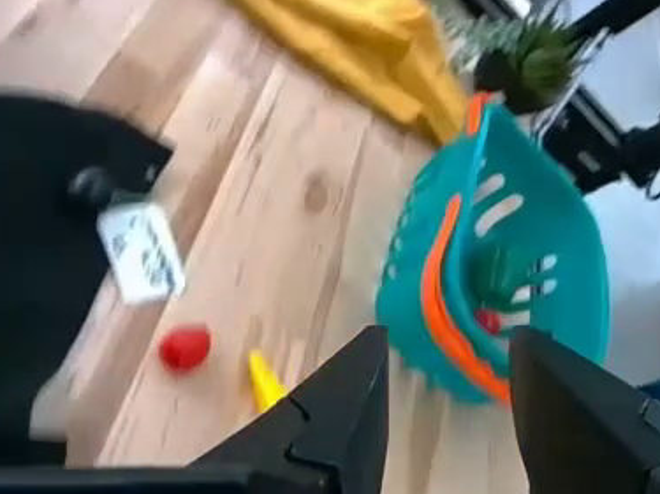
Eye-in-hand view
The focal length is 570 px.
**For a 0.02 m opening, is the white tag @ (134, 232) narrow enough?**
no

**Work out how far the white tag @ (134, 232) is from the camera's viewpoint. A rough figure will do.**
It's 30 cm away.

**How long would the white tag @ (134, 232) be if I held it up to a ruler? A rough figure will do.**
Maybe 5 cm.

